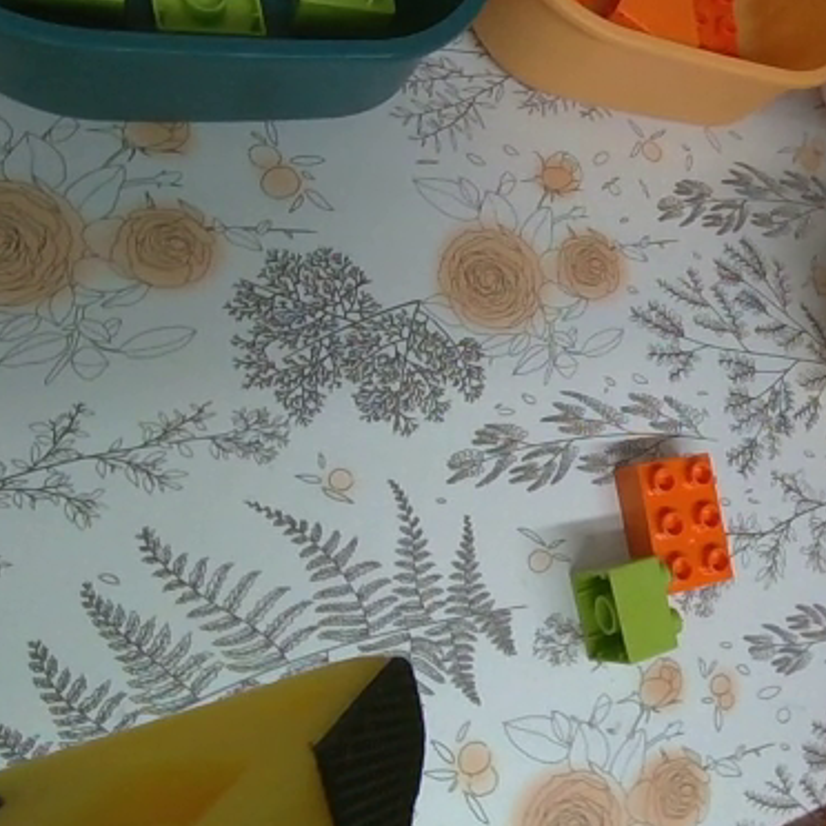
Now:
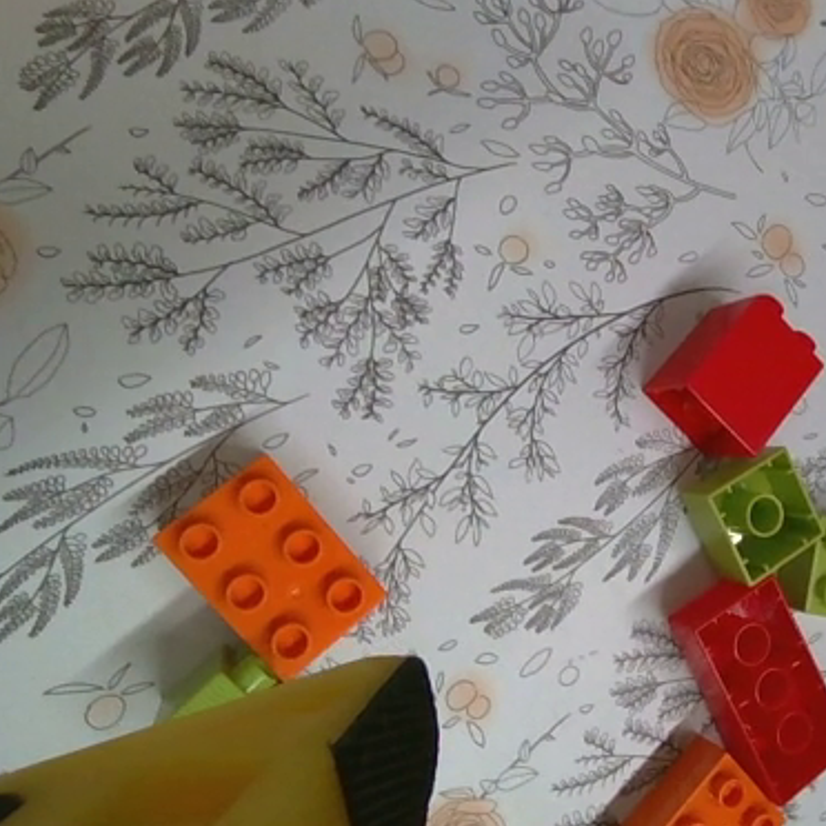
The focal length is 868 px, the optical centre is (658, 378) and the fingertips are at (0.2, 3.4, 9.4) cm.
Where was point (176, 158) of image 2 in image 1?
[707, 278]
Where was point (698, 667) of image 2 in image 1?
out of view
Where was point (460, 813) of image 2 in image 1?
[687, 771]
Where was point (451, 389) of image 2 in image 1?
[787, 484]
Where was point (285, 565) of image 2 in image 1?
[695, 522]
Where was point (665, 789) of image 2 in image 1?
out of view
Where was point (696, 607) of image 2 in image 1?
out of view
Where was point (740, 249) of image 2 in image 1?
out of view
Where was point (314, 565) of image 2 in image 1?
[710, 531]
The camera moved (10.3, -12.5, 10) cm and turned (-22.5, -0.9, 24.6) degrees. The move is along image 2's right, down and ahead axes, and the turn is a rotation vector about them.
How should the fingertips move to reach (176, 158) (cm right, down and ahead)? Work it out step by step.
Same point in image 1: (707, 278)
Lens distortion: small
Without the rotation = (707, 278) rotated by (22.5, 0.9, -24.6) degrees = (596, -110)
Parallax in x = 596 - 176 = 420 px
Pixels from centre = 596 - 658 = -62 px
Depth = (focal length * move right - pixels from centre * move ahead) / parallax = (868 * 10.3 - (-62) * 10) / 420 = (8940.4 - (-620)) / 420 = 9560.4 / 420 = 22.8 cm
Right of the camera ~ -12.8 cm
Down from the camera ~ -5.9 cm
Offset = (right, down, depth) - fingertips = (-12.8, -5.9, 22.8) - (0.2, 3.4, 9.4) = (-13.0, -9.3, 13.4) cm
Between the fingers? no
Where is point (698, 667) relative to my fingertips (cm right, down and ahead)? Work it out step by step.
Same point in image 1: out of view, so can't triangulate
Depth ~ 26.2 cm
Right of the camera = (x - centre x) * depth / focal length = (698 - 658) * 26.2 / 868 = 1.2 cm
Down from the camera = (y - centre y) * depth / focal length = (667 - 378) * 26.2 / 868 = 8.7 cm
Offset = (right, down, depth) - fingertips = (1.2, 8.7, 26.2) - (0.2, 3.4, 9.4) = (1.0, 5.3, 16.8) cm
Between the fingers? no
